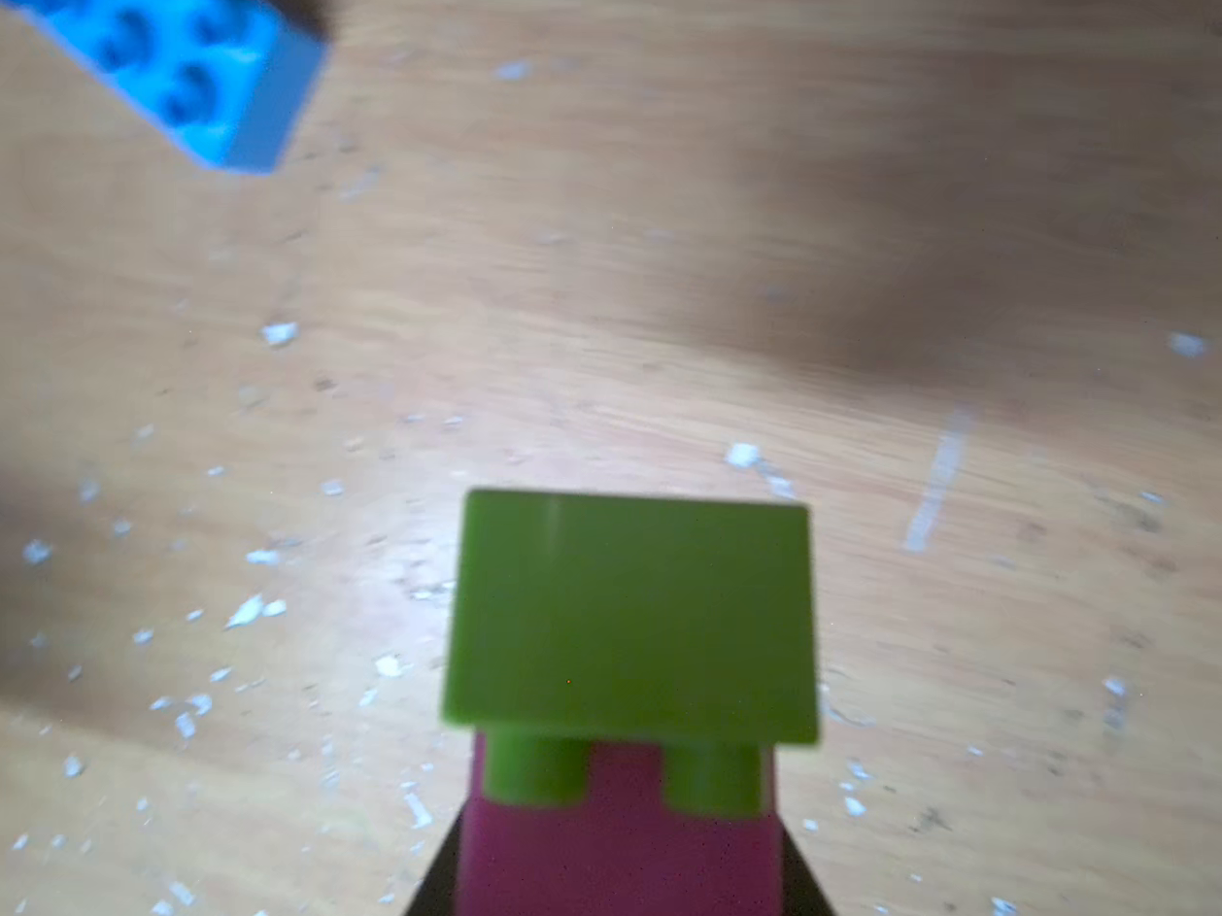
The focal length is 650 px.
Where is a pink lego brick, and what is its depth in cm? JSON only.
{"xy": [564, 860], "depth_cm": 6.6}
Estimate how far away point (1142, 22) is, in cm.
11.4
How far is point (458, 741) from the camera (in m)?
0.190
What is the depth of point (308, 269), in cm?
15.8
